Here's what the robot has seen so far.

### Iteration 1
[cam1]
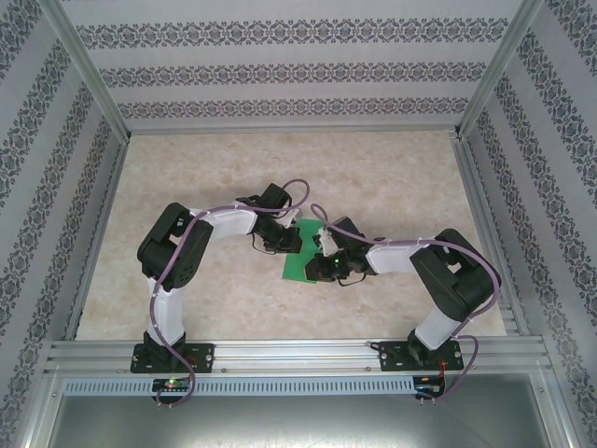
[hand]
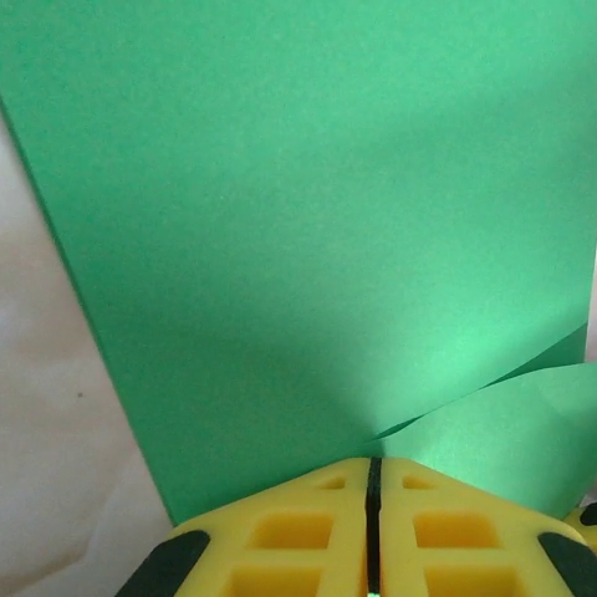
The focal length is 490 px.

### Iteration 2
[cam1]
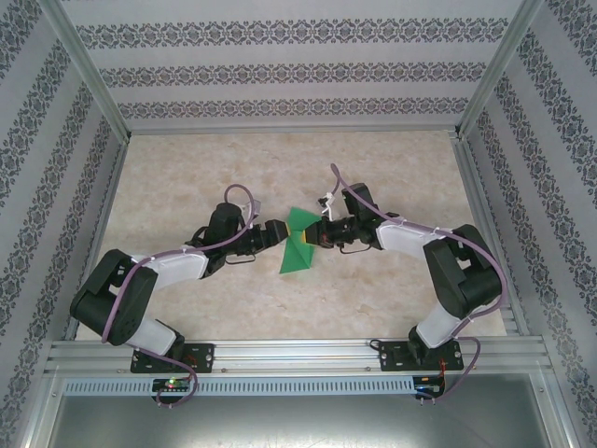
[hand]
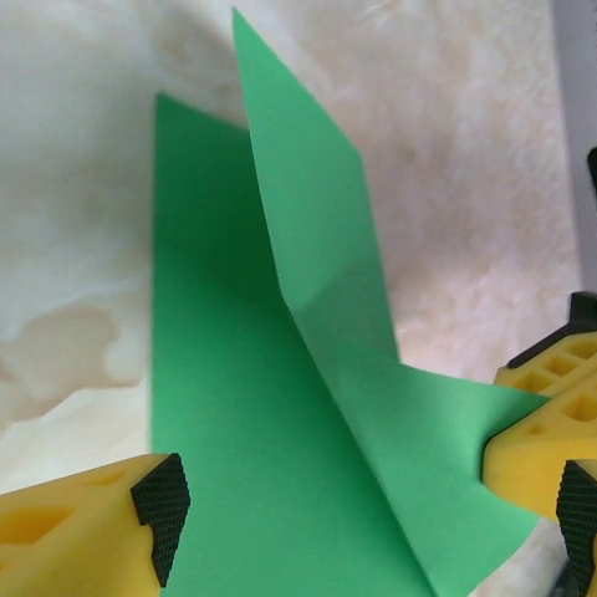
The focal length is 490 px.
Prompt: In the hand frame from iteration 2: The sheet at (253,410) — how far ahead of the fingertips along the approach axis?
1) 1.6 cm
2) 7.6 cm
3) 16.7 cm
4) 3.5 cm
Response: 2)

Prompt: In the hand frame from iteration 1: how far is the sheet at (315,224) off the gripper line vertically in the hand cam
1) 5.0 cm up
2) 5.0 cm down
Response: 1)

